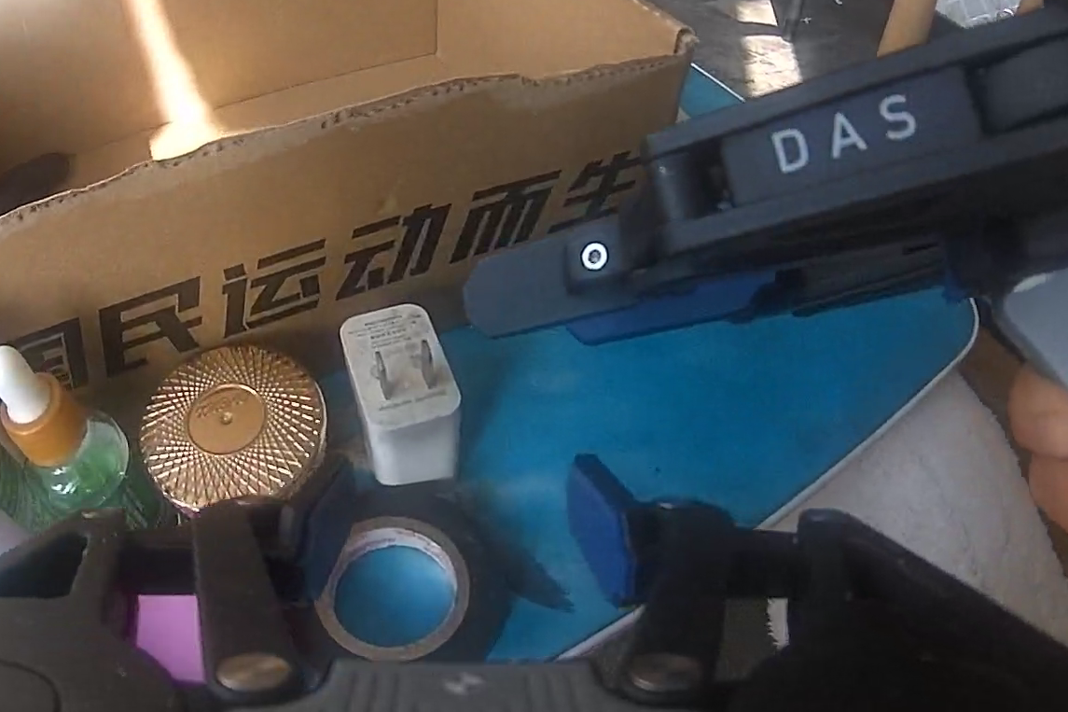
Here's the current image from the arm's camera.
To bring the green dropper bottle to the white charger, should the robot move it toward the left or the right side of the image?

right

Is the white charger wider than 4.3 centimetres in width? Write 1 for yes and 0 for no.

0

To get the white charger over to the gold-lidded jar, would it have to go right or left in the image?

left

